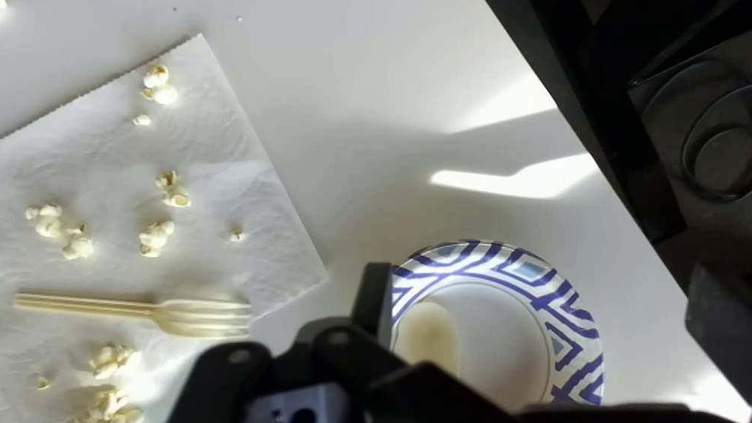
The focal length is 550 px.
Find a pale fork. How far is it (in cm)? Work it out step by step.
Pixel: (197, 318)
Opposite edges: (18, 308), (251, 320)
Apparent size = sqrt((251 - 18)^2 + (320 - 308)^2) = 233 px
True size ≈ 14.9 cm
Distance = focal length * true size / apparent size = 550 * 14.9 / 233 = 35.2 cm
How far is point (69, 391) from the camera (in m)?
0.350
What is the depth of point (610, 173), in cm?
105.6
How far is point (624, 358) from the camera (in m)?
0.348
